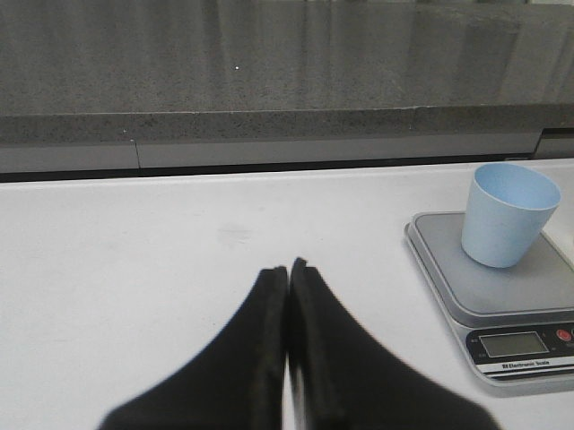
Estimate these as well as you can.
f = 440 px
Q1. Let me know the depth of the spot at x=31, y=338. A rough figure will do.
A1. 39 centimeters

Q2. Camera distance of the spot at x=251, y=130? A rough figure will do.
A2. 58 centimeters

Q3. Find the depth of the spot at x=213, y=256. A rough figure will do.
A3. 48 centimeters

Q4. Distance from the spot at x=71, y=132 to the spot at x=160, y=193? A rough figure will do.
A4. 13 centimeters

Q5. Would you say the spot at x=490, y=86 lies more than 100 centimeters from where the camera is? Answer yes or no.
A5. no

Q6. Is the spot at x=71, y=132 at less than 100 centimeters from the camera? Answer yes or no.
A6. yes

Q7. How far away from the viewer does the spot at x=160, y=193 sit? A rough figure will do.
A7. 58 centimeters

